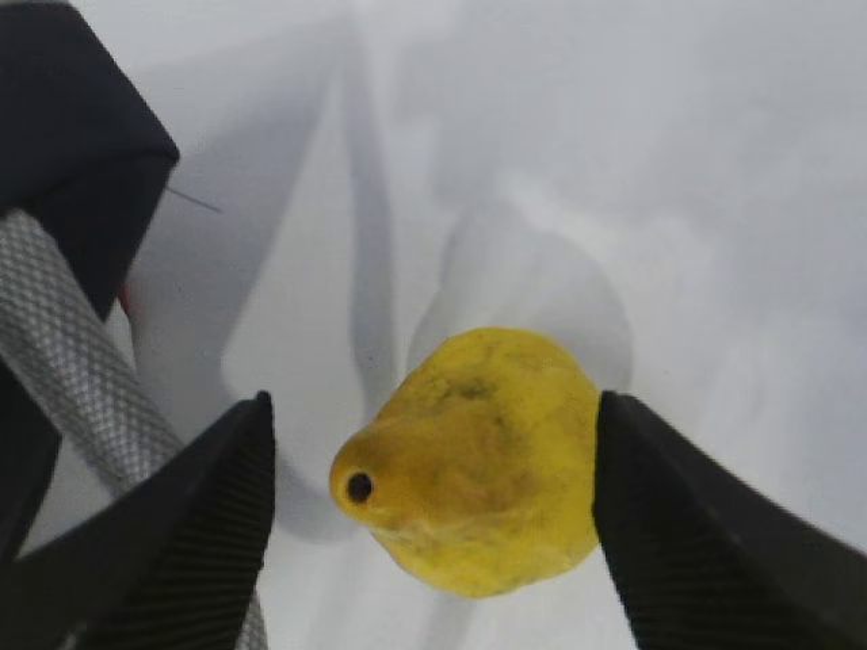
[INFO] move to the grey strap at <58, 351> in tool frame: 0.060 m to the left, 0.021 m up, 0.003 m back
